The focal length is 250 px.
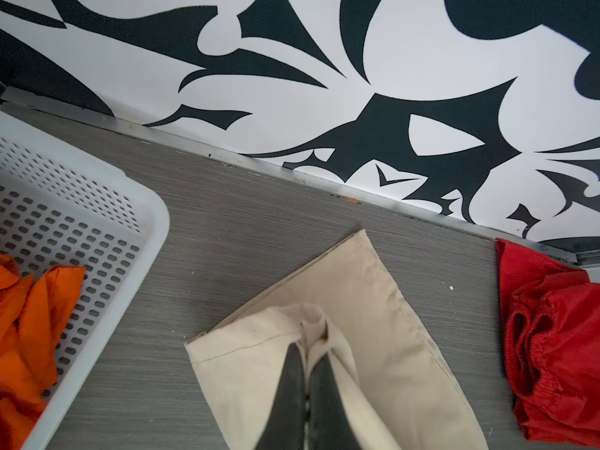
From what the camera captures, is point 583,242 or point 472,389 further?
point 583,242

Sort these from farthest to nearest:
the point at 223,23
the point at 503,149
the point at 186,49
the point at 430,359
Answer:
the point at 430,359 > the point at 503,149 > the point at 186,49 > the point at 223,23

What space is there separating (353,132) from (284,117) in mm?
100

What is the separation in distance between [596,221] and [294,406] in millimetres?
705

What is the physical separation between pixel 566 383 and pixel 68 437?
2.321ft

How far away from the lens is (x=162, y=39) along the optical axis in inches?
10.47

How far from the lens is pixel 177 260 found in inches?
13.44

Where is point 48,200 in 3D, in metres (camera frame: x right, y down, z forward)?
(-0.299, -0.028, 0.302)

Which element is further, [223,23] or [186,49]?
[186,49]

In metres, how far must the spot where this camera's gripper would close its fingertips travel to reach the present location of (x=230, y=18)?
0.283

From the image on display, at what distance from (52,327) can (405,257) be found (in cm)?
48.9

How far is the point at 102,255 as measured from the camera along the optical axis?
308mm

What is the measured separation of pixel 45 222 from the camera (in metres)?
0.297

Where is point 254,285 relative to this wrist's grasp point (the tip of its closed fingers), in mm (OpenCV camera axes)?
(-66, 33, 269)

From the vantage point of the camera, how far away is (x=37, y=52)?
300 millimetres

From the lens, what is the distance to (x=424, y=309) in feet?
1.440

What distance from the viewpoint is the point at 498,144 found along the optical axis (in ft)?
1.097

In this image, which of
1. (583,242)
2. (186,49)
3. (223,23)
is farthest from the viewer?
(583,242)

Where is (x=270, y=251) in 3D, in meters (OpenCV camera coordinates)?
(-0.043, 0.037, 0.384)

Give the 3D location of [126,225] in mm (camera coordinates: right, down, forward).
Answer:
(-213, 0, 312)

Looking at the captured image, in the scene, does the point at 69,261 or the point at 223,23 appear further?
the point at 69,261

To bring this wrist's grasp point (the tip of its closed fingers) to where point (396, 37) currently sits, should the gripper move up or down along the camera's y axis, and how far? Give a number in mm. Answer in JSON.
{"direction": "up", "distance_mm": 214}

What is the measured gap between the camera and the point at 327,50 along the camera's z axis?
0.254m

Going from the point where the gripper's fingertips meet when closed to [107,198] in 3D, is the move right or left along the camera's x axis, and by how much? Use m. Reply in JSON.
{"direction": "left", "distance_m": 0.210}

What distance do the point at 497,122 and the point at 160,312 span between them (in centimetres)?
47.3

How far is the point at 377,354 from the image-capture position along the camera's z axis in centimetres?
39.2

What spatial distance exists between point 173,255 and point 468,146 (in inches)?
16.96
